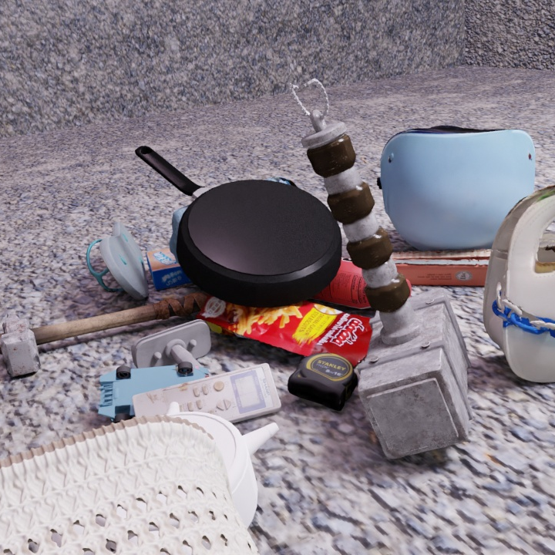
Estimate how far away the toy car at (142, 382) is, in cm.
70.8
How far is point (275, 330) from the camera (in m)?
0.804
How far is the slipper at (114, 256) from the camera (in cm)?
103.2
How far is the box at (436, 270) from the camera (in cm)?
96.0
